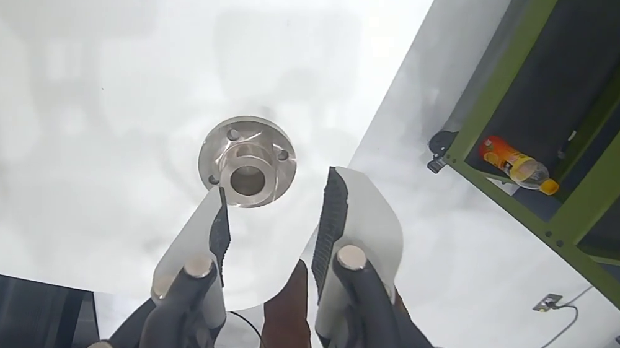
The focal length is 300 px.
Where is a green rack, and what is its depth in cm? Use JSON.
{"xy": [520, 33], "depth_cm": 62.5}
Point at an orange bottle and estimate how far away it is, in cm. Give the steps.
Position in the image: (517, 168)
Edges: (482, 142), (555, 191)
Size in pixels = √((555 - 482)² + (191 - 142)²) = 88 px
Real size ≈ 20.2 cm
Distance from the camera = focal length × real size / size in pixels = 300 × 20.2 / 88 = 68.9 cm
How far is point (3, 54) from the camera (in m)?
0.14
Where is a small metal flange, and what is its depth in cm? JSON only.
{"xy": [245, 171], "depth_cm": 15.6}
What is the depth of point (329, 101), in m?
0.16
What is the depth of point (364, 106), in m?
0.17
